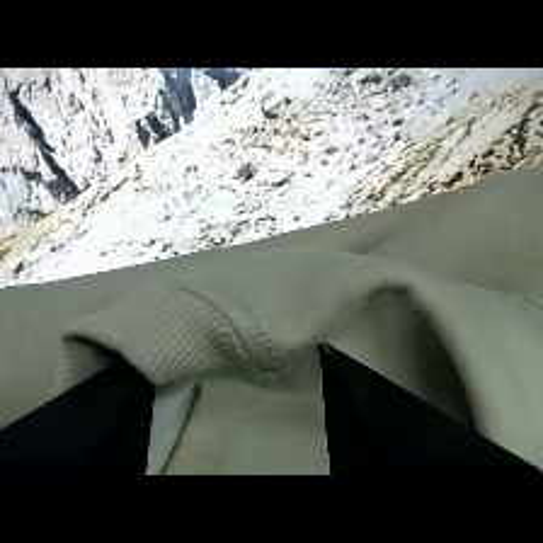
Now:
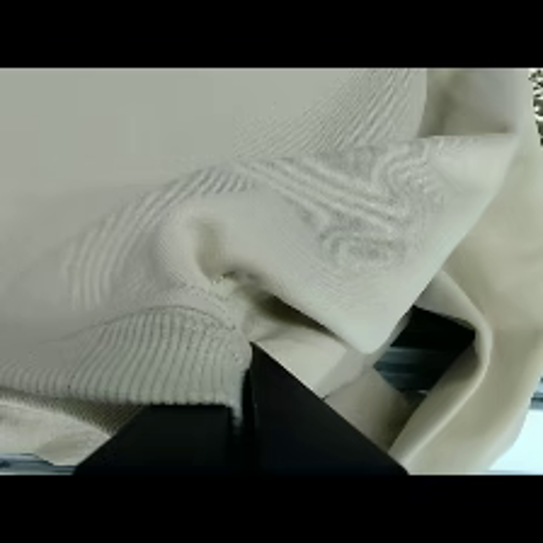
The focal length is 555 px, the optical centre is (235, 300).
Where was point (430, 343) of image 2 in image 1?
out of view
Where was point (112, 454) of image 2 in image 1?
on the gripper
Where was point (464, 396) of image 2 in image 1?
out of view
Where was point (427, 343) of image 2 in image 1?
out of view
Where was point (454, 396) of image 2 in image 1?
out of view
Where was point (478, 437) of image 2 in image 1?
out of view
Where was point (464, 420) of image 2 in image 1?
out of view
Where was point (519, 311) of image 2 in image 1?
out of view
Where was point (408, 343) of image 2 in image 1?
out of view
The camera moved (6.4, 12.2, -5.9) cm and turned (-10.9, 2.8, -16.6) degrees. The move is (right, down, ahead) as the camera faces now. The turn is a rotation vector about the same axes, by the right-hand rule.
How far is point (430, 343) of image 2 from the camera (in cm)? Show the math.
Match in image 1: out of view, so can't triangulate
Depth ≈ 45.0 cm
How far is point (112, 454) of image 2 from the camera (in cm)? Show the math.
Match in image 1: it moves with the camera, so can't triangulate
Depth ≈ 14.7 cm
